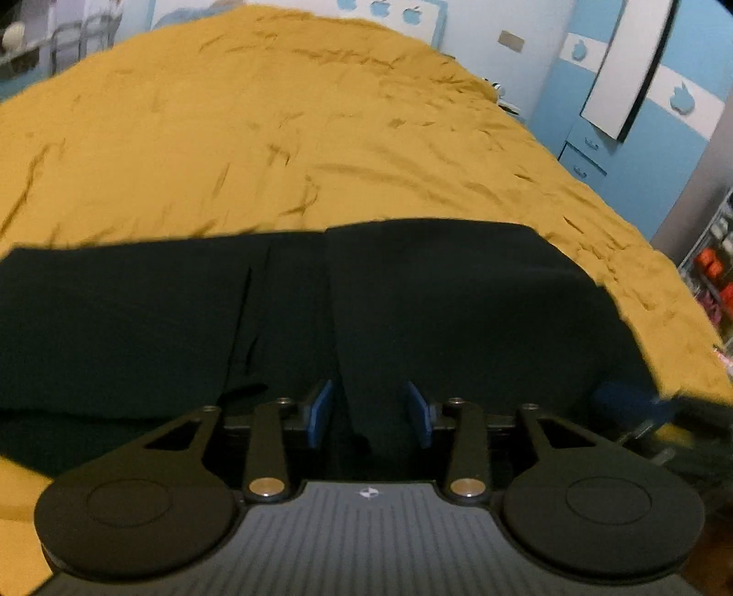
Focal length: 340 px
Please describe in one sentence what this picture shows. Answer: A black gripper is positioned before dark folded fabric lying on a yellow-covered surface, with light blue and white furniture in the background.
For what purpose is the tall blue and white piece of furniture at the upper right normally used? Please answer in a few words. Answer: Storing clothes and belongings
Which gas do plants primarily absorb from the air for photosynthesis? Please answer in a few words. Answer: Carbon dioxide
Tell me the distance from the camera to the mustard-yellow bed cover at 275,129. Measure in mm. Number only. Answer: 392
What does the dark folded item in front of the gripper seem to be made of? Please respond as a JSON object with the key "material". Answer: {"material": "fabric"}
